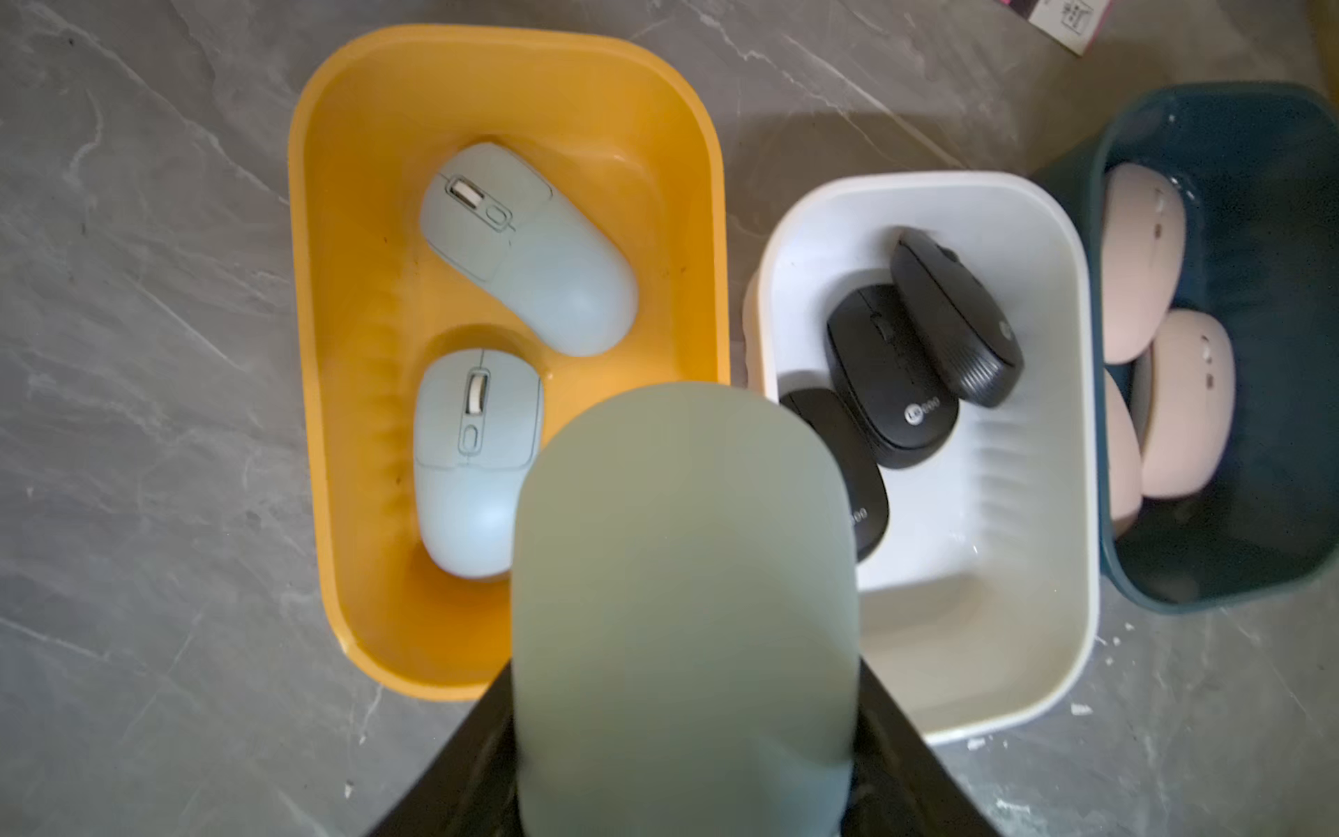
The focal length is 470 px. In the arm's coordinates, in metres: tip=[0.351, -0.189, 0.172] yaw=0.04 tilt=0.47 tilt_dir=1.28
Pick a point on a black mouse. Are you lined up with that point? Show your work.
Black mouse: pixel (816, 405)
Going straight down, the gripper lands at: (625, 495)
Gap right in the picture ≈ 0.099 m
Gap up in the picture ≈ 0.046 m
Picture right, in the arm's axes = (cos(yaw), sin(yaw)) = (cos(0.04), sin(0.04)) = (0.999, 0.040)
Picture up, in the arm's axes = (-sin(yaw), cos(yaw)) = (-0.040, 0.999)
Move = gap right × picture right + gap up × picture up = 0.099 × (0.999, 0.040) + 0.046 × (-0.040, 0.999) = (0.097, 0.050) m
Goal = tip + move = (0.351, -0.189) + (0.097, 0.050) = (0.448, -0.139) m
Length of the move = √(0.097² + 0.050²) = 0.109 m
Lined up (within 0.02 m)? 0.109 ≥ 0.02, so no
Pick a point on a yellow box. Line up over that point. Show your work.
Yellow box: pixel (579, 100)
Going straight down, the gripper lands at: (625, 495)
Gap right in the picture ≈ -0.021 m
Gap up in the picture ≈ 0.177 m
Picture right, in the arm's axes = (cos(yaw), sin(yaw)) = (cos(0.04), sin(0.04)) = (0.999, 0.040)
Picture up, in the arm's axes = (-sin(yaw), cos(yaw)) = (-0.040, 0.999)
Move = gap right × picture right + gap up × picture up = -0.021 × (0.999, 0.040) + 0.177 × (-0.040, 0.999) = (-0.028, 0.176) m
Goal = tip + move = (0.351, -0.189) + (-0.028, 0.176) = (0.323, -0.013) m
Length of the move = √((-0.028)² + 0.176²) = 0.178 m
Already lined up (within 0.02 m)? 0.178 ≥ 0.02, so no
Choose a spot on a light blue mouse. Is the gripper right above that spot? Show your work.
Light blue mouse: pixel (504, 228)
Going straight down, the gripper lands at: (625, 495)
Gap right in the picture ≈ -0.055 m
Gap up in the picture ≈ 0.122 m
Picture right, in the arm's axes = (cos(yaw), sin(yaw)) = (cos(0.04), sin(0.04)) = (0.999, 0.040)
Picture up, in the arm's axes = (-sin(yaw), cos(yaw)) = (-0.040, 0.999)
Move = gap right × picture right + gap up × picture up = -0.055 × (0.999, 0.040) + 0.122 × (-0.040, 0.999) = (-0.060, 0.120) m
Goal = tip + move = (0.351, -0.189) + (-0.060, 0.120) = (0.291, -0.069) m
Length of the move = √((-0.060)² + 0.120²) = 0.134 m
Lined up (within 0.02 m)? 0.134 ≥ 0.02, so no
